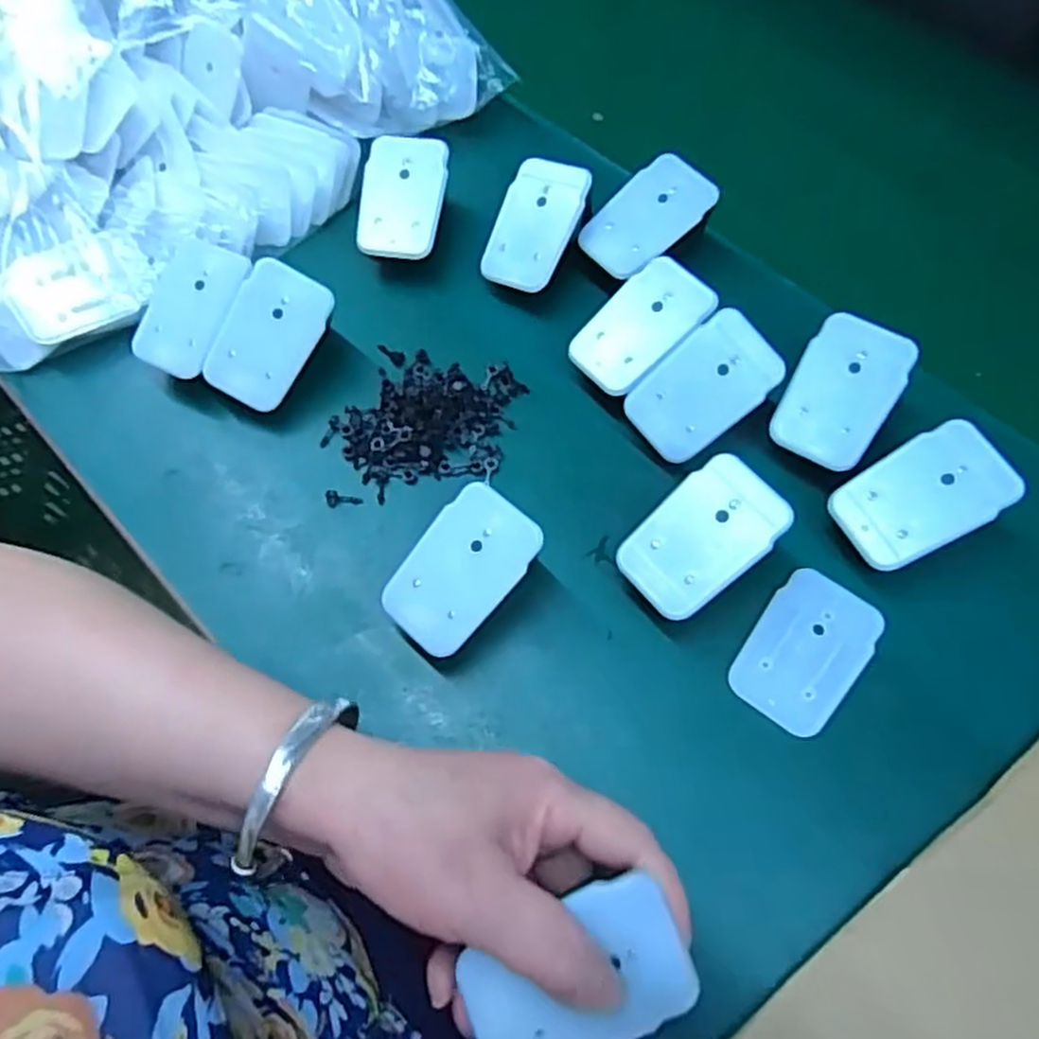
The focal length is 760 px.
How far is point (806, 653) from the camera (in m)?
0.328
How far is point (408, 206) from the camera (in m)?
0.418
